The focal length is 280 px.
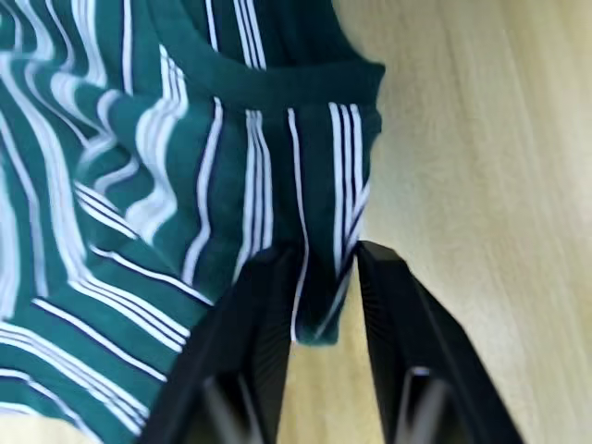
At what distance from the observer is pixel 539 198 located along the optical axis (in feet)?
0.365

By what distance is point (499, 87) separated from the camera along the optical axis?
0.115m

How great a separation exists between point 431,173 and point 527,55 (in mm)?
64

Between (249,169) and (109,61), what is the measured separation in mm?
101

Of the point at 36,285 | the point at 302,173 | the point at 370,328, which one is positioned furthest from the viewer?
the point at 36,285

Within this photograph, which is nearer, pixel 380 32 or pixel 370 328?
pixel 370 328

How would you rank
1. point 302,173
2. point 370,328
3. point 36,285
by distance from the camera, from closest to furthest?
1. point 370,328
2. point 302,173
3. point 36,285

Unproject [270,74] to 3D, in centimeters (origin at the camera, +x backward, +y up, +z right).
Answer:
(-11.9, 7.0, -1.4)

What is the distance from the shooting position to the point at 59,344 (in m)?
0.139

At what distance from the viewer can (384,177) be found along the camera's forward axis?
0.113m

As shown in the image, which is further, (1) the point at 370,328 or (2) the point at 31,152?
(2) the point at 31,152

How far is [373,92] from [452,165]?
4.4cm

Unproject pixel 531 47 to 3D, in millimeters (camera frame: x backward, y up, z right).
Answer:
(-114, 79, 94)

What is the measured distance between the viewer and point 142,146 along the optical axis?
129 mm

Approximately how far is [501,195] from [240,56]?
12.5 cm

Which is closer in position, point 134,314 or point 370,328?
point 370,328

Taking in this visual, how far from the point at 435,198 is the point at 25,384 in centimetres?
21.7

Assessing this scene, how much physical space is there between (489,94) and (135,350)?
0.192 metres

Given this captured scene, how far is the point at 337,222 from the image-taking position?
10.6 centimetres

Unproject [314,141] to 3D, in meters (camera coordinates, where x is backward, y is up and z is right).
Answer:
(-0.109, 0.038, 0.004)

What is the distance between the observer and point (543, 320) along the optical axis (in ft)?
0.359

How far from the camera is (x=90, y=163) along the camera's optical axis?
140 millimetres

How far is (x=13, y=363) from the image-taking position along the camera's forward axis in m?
0.142
